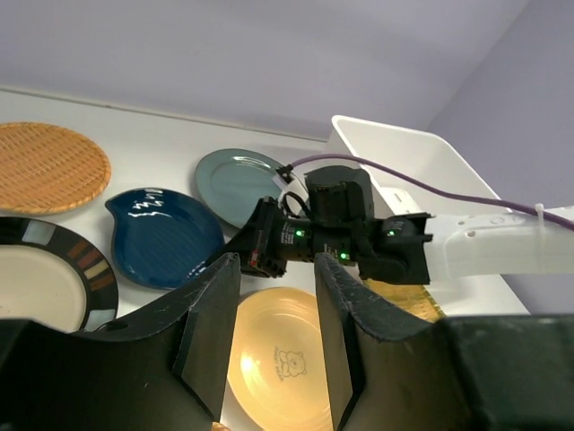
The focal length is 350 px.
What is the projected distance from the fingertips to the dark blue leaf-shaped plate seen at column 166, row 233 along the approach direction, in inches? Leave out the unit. 8.5
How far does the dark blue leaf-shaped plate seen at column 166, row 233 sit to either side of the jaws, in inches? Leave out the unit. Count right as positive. -6.6
